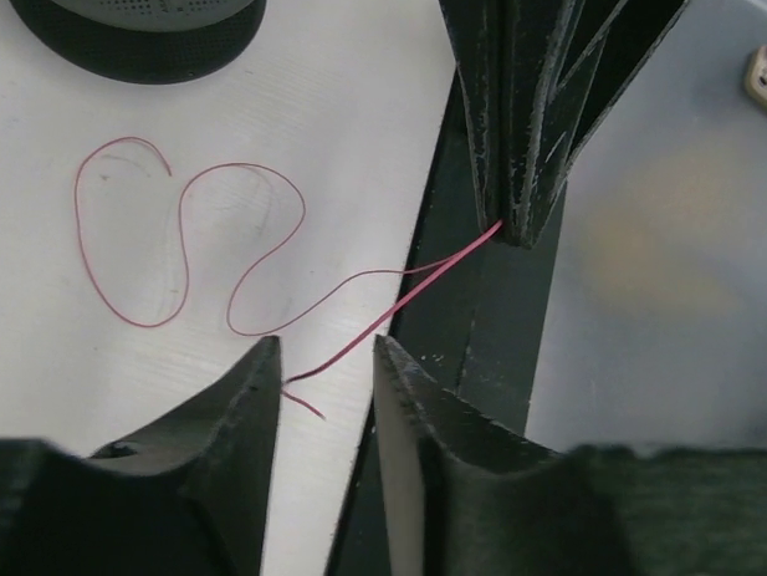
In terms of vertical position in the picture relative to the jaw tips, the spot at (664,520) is further down.
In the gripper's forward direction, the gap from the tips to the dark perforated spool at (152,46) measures 30 cm.
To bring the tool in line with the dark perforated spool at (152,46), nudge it left.
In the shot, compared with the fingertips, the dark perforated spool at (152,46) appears higher.
